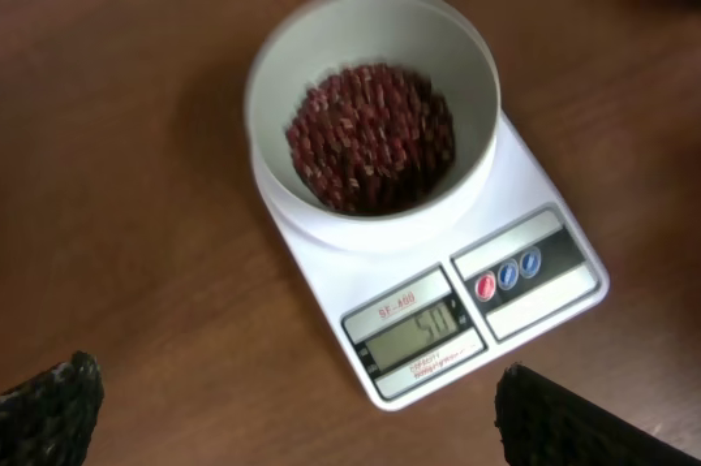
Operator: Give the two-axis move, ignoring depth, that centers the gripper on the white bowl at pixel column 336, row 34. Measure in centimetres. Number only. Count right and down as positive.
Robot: (1.6, -7.0)
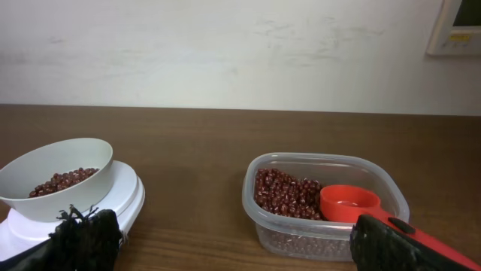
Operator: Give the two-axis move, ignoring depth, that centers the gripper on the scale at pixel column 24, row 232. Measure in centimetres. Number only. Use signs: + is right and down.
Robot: (-22.9, 13.1)
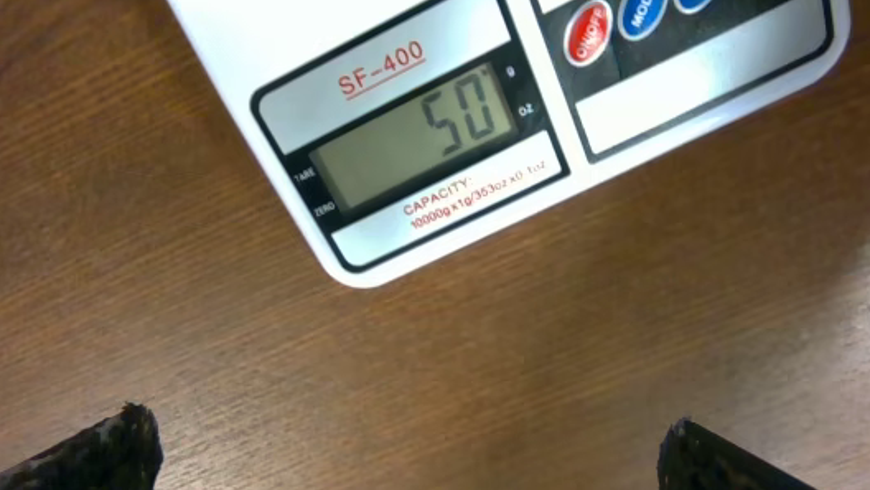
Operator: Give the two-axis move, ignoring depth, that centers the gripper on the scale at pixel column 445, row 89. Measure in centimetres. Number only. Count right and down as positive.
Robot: (0.7, -5.0)
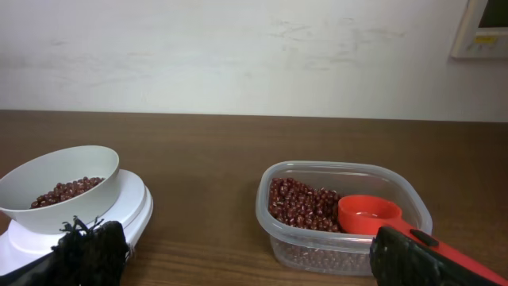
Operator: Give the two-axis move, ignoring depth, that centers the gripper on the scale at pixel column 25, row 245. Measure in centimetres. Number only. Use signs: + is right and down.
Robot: (-22.8, 13.0)
